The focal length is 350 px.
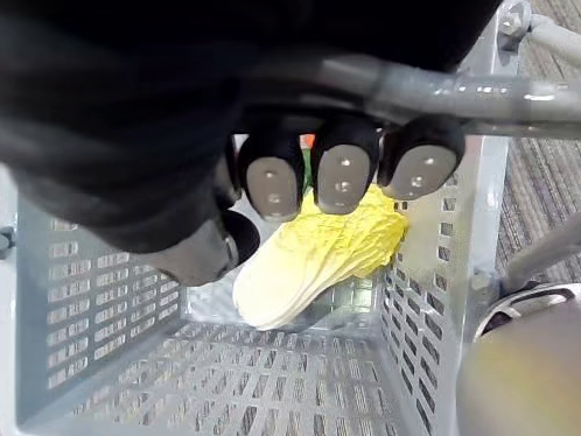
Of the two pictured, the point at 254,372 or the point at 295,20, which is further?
the point at 254,372

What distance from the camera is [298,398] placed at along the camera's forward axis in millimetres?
250

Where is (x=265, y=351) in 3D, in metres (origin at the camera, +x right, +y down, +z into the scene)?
(-0.022, 0.118, 0.306)

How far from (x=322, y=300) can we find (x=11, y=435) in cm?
29.3

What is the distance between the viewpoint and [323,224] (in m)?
0.341

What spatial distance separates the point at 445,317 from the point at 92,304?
9.74 inches

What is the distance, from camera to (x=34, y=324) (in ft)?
0.698

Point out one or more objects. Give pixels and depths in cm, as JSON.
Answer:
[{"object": "grey perforated plastic basket", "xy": [90, 282], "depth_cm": 25.6}, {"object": "pale yellow leafy cabbage", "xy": [310, 258], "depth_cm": 34.7}]

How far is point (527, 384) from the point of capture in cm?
11.9

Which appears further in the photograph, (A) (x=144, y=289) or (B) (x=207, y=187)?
(A) (x=144, y=289)

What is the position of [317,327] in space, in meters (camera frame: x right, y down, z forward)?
(0.030, 0.118, 0.377)

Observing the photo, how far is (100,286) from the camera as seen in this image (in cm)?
26.5

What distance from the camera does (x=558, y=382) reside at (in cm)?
11.7

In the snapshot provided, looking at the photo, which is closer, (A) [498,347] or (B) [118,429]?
(A) [498,347]

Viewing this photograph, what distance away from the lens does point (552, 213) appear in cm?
44.0

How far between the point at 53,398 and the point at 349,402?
19.9 centimetres

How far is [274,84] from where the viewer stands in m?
0.066

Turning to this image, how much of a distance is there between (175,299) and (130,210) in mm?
342
